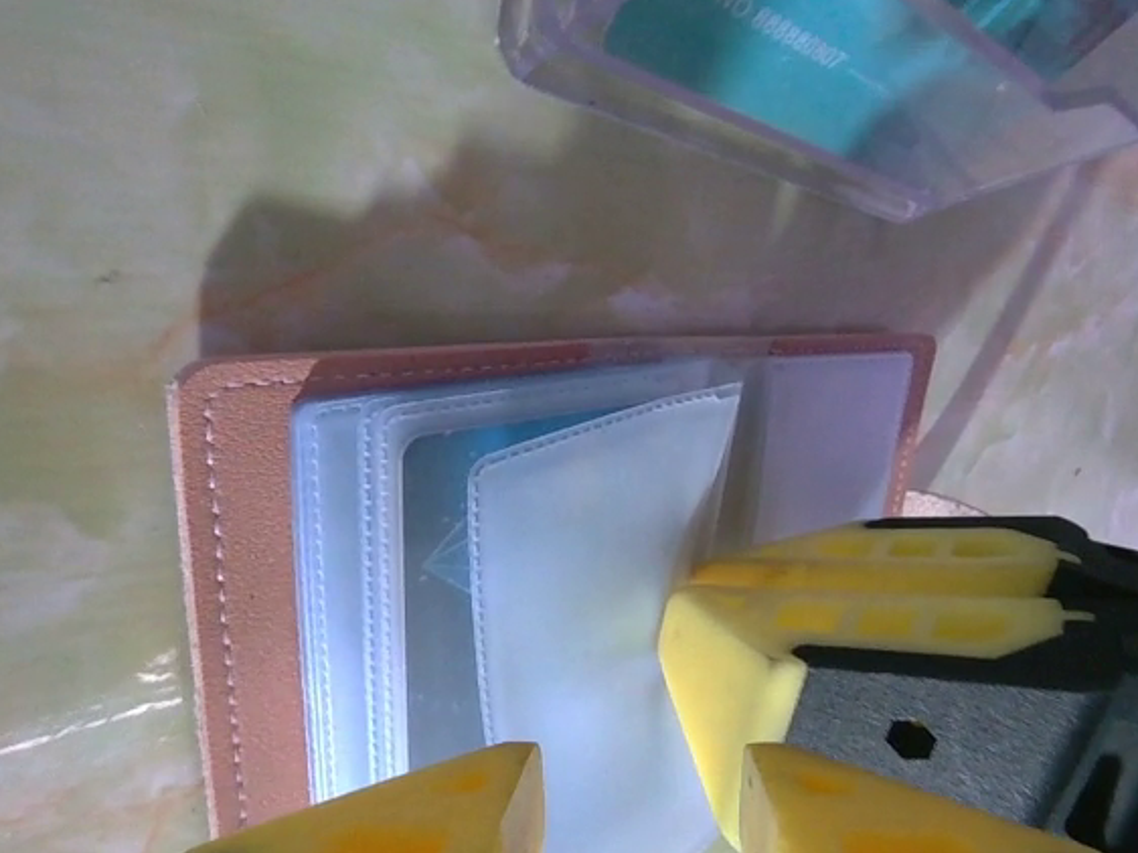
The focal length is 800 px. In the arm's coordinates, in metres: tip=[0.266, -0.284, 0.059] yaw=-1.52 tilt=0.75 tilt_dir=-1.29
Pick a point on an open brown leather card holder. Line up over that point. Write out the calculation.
Open brown leather card holder: at (237, 586)
Where the gripper would land: (489, 622)
Offset right in the image ~ -0.030 m
Offset up in the image ~ 0.013 m
Image right, in the arm's axes = (cos(yaw), sin(yaw)) = (cos(-1.52), sin(-1.52)) = (0.051, -0.999)
Image up, in the arm's axes = (-sin(yaw), cos(yaw)) = (0.999, 0.051)
Move = offset right * image right + offset up * image up = -0.030 * (0.051, -0.999) + 0.013 * (0.999, 0.051) = (0.011, 0.031) m
New position = tip + move = (0.266, -0.284) + (0.011, 0.031) = (0.277, -0.253) m
Distance to move = sqrt(0.011**2 + 0.031**2) = 0.033 m
Lined up before the move (within 0.02 m)? 0.033 >= 0.02, so no
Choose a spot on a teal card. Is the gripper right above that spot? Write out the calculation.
Teal card: at (440, 505)
Where the gripper would land: (489, 622)
Offset right in the image ~ -0.005 m
Offset up in the image ~ 0.019 m
Image right, in the arm's axes = (cos(yaw), sin(yaw)) = (cos(-1.52), sin(-1.52)) = (0.051, -0.999)
Image up, in the arm's axes = (-sin(yaw), cos(yaw)) = (0.999, 0.051)
Move = offset right * image right + offset up * image up = -0.005 * (0.051, -0.999) + 0.019 * (0.999, 0.051) = (0.019, 0.006) m
New position = tip + move = (0.266, -0.284) + (0.019, 0.006) = (0.285, -0.278) m
Distance to move = sqrt(0.019**2 + 0.006**2) = 0.01992 m
Lined up (within 0.02 m)? 0.01992 < 0.02, so yes
